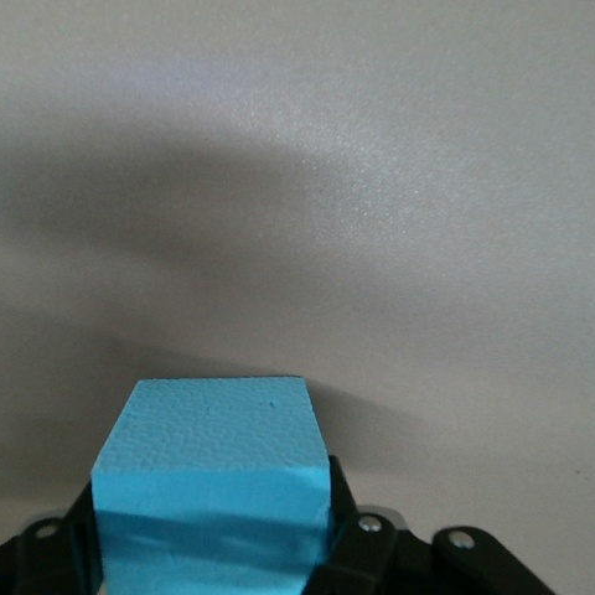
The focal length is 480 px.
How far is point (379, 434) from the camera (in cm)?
17.8
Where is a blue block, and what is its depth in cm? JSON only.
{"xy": [210, 476], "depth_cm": 11.8}
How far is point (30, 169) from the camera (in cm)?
15.3
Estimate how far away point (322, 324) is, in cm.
16.7
